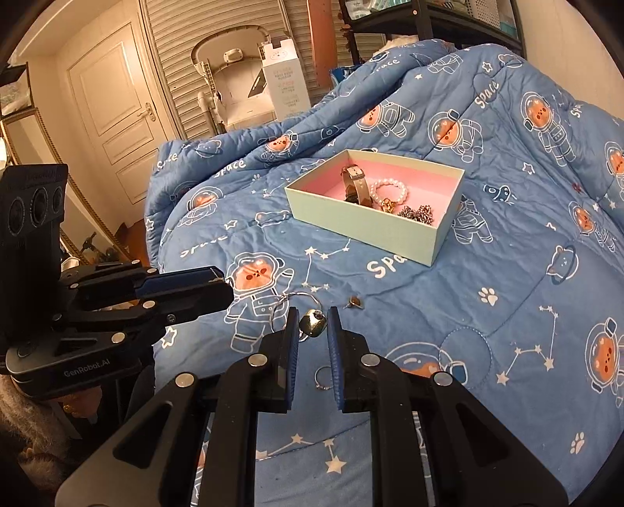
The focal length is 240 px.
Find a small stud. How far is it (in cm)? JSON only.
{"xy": [355, 302], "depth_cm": 21.0}
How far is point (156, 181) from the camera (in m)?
0.44
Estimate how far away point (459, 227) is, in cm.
25.2
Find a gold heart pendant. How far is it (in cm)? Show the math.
Location: (314, 323)
Endpoints: (303, 333), (323, 313)
Size in the image = √((323 - 303)² + (333 - 313)²) = 28 px
True size ≈ 1.5 cm
Distance = focal length × true size / size in the image = 240 × 1.5 / 28 = 12.9 cm
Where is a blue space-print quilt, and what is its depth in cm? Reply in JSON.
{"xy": [507, 273], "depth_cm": 19.0}
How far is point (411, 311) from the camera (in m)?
0.20
